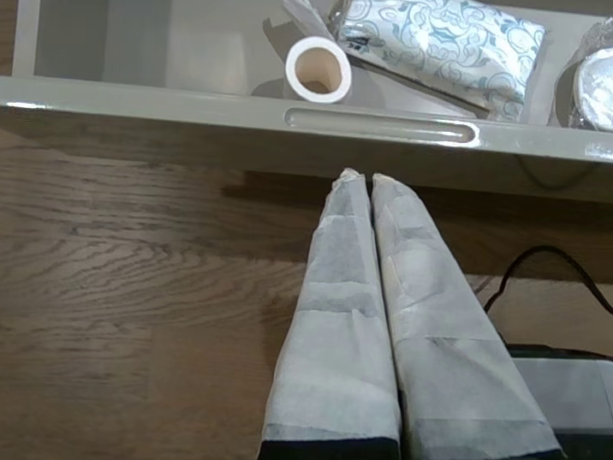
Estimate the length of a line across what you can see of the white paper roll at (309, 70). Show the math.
Actual size ≈ 5.5 cm
Endpoints: (285, 70), (350, 70)
Size in pixels = 350 − 285 = 65 px
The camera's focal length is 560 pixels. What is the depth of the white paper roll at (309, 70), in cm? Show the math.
Distance from the camera = focal length × actual size ÷ size in pixels = 560 × 5.5 ÷ 65 = 47.4 cm
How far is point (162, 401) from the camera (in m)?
0.92
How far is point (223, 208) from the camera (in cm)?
94.6
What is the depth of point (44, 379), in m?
0.91
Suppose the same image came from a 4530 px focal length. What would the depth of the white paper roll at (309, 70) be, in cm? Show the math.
Distance from the camera = focal length × actual size ÷ size in pixels = 4530 × 5.5 ÷ 65 = 383.3 cm
